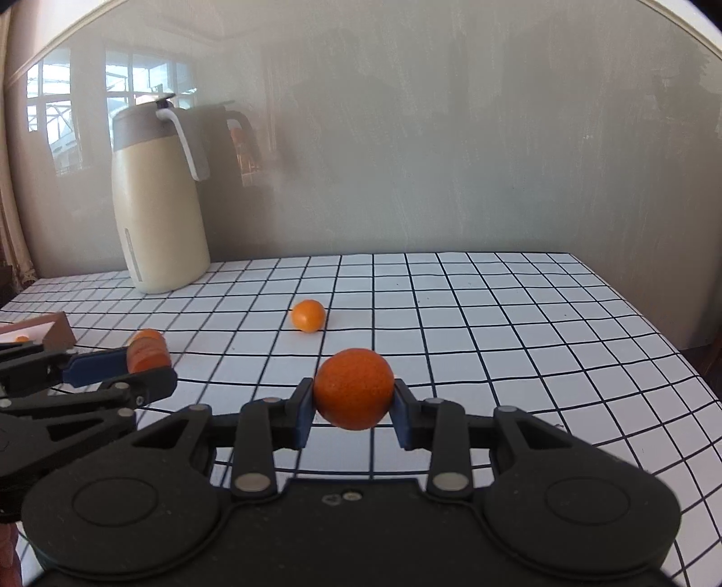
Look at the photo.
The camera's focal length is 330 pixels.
Input: What's the spatial distance between point (229, 399) and point (317, 124) in meters? Return JSON.
Output: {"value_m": 0.392}
Input: Let me know the depth of point (540, 244). Report lengths in meters. Return JSON.
Output: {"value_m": 0.499}
Input: In this picture, how far from the camera is point (317, 124) in meters? Return JSON.
Output: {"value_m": 0.441}
Input: How much further from the camera does point (259, 215) appear to be than point (473, 385) in meters? Return JSON.
Output: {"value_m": 0.262}
Input: What's the range from the camera to point (397, 408) in meters? Return JSON.
Output: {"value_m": 0.117}
Input: How far away does point (521, 125) sit from the point where this was shot in meters? Return JSON.
Output: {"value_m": 0.414}
Input: What distance separates point (229, 399) from the camera in meters? Return JSON.
Output: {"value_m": 0.252}
